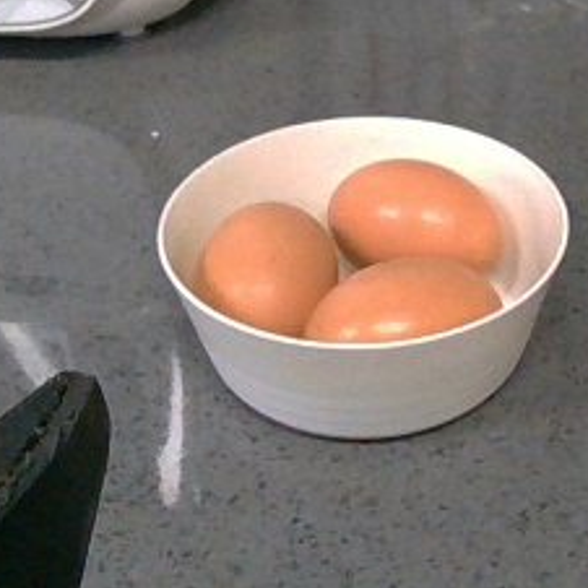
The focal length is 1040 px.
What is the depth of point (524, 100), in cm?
47.3
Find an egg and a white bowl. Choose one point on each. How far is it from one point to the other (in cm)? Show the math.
Egg: at (412, 297), depth ≈ 27.7 cm
White bowl: at (321, 388), depth ≈ 27.0 cm
Gap across the image ≈ 3.3 cm
Depth gap = 27.7 - 27.0 = 0.7 cm
Total distance = √(gap across the image² + depth gap²) = √(3.3² + 0.7²) = 3.4 cm
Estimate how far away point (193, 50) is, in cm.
51.7
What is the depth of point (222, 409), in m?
0.30
